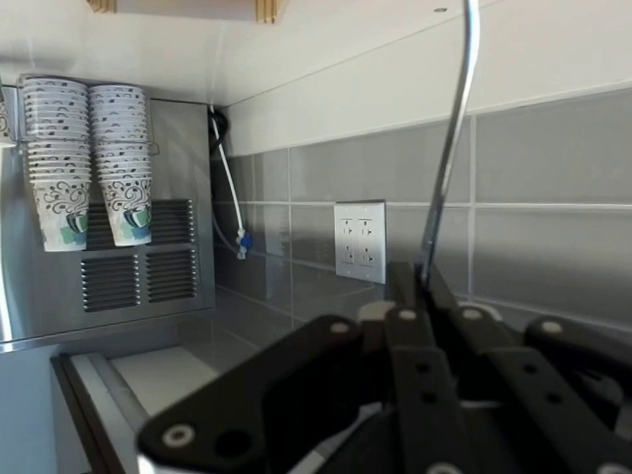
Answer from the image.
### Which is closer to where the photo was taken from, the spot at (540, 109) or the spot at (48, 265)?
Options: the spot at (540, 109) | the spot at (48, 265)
the spot at (540, 109)

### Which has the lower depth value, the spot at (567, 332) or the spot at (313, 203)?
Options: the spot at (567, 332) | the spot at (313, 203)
the spot at (567, 332)

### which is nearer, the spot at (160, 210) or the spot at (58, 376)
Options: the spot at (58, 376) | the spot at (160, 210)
the spot at (160, 210)

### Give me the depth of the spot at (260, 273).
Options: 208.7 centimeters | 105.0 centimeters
105.0 centimeters

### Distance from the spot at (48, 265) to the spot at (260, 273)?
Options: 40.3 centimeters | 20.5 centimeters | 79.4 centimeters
40.3 centimeters

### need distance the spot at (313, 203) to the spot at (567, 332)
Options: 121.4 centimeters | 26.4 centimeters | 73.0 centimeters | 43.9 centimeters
73.0 centimeters

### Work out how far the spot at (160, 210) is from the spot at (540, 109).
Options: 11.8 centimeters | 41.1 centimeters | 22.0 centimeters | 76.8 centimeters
76.8 centimeters

